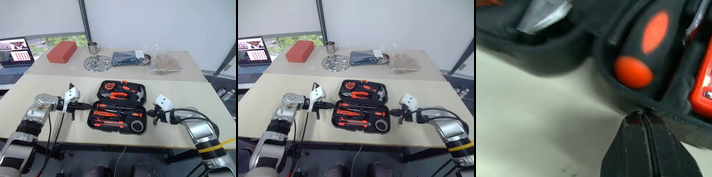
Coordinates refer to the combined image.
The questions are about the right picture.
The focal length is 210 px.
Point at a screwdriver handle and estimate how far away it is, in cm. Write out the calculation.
Position in the image: (642, 49)
Edge pixels: (636, 22), (674, 40)
Size in the image = √((674 − 636)² + (40 − 22)²) = 42 px
Real size ≈ 2.2 cm
Distance from the camera = focal length × real size ÷ size in the image = 210 × 2.2 ÷ 42 = 11.0 cm
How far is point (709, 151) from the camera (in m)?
0.110
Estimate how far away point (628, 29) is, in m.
0.115
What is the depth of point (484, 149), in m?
0.105
